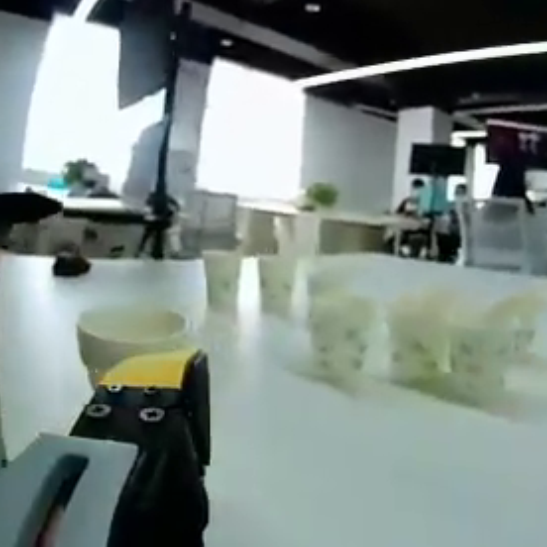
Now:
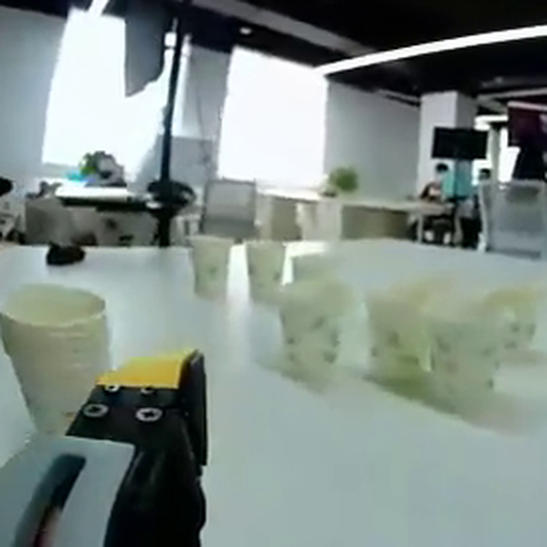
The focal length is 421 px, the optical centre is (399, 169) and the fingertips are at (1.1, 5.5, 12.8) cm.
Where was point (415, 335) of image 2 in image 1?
[436, 342]
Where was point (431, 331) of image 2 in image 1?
[453, 338]
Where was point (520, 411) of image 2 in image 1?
[523, 410]
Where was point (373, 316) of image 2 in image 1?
[394, 325]
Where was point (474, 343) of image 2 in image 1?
[492, 347]
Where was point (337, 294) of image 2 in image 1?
[363, 306]
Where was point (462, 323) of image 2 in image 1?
[480, 329]
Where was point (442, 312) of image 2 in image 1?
[463, 320]
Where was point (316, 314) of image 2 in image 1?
[347, 324]
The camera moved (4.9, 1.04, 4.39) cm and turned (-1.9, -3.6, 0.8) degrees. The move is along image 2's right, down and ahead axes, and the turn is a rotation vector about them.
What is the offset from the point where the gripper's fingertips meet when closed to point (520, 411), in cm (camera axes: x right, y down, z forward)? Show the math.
Match in image 1: (523, 410)
Lens distortion: too large to triangulate
Estimated depth ≈ 29.6 cm
Right of the camera ≈ 10.0 cm
Down from the camera ≈ 20.1 cm
From the fingertips = (right, down, depth) - fingertips = (10.0, 20.1, 29.6) - (1.1, 5.5, 12.8) = (8.9, 14.6, 16.8) cm
Between the fingers? no
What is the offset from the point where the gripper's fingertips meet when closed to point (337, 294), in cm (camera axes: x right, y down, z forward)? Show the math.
Match in image 1: (363, 306)
Lens distortion: small
Corrected for the turn = (363, 306) rotated by (1.9, 3.6, -0.8) degrees = (392, 291)
Disparity in x = 392 - 337 = 55 px
Pixels from centre = 392 - 399 = -7 px
Depth = (focal length · move right - pixels from centre · move ahead) / disparity = (421 · 4.9 - (-7) · 4.39) / 55 = (2062.9 - (-30.73)) / 55 = 2093.63 / 55 = 38.1 cm
Right of the camera ≈ -5.8 cm
Down from the camera ≈ 11.8 cm
From the fingertips = (right, down, depth) - fingertips = (-5.8, 11.8, 38.1) - (1.1, 5.5, 12.8) = (-6.9, 6.3, 25.3) cm
Between the fingers? no
